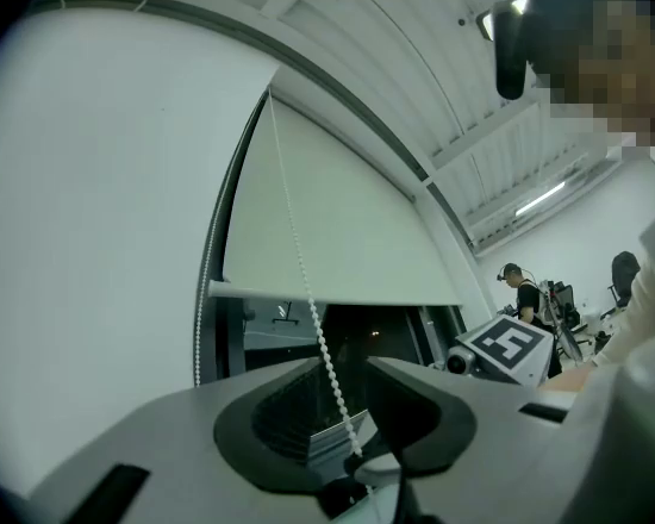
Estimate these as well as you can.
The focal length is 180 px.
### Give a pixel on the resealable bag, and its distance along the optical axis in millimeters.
No resealable bag visible.

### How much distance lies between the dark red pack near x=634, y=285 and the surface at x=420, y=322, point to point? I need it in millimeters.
Not in view.

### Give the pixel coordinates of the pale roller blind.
x=332, y=226

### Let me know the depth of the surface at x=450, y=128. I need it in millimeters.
1105 mm.

